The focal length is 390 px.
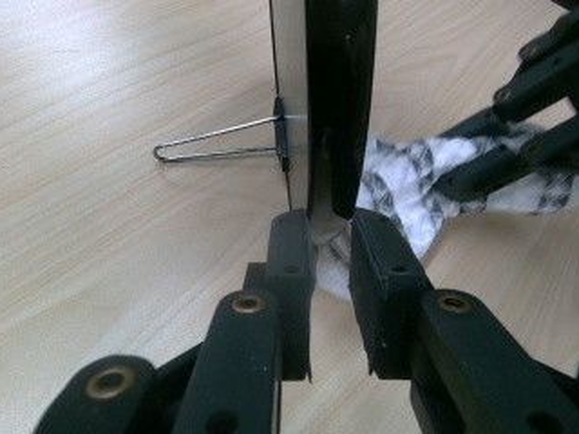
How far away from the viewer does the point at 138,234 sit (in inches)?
7.83

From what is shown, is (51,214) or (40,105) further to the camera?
(40,105)

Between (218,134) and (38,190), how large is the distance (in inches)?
3.97

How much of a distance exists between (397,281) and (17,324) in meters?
0.17

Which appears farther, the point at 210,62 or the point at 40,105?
the point at 210,62

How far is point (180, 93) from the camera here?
254 millimetres

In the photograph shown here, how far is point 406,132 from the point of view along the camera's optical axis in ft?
0.89

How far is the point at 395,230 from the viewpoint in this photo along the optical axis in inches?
3.61

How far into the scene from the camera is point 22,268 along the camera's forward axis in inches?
7.09

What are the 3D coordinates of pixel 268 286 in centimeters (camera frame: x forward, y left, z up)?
(7.7, 0.4, -1.4)

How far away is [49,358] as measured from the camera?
0.536 ft

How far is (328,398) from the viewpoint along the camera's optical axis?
17.5 centimetres

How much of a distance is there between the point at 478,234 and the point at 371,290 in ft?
0.61

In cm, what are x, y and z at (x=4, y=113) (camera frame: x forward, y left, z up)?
(22.2, 16.2, 5.9)

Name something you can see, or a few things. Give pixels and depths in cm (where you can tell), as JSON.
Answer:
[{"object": "panel", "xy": [341, 89]}, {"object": "cloth", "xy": [400, 181], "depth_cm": 18.4}, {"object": "thin wire stand", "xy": [216, 143]}]

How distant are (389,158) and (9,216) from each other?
0.19 metres

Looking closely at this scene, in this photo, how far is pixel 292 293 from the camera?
3.01 inches

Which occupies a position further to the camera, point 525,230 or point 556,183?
point 525,230
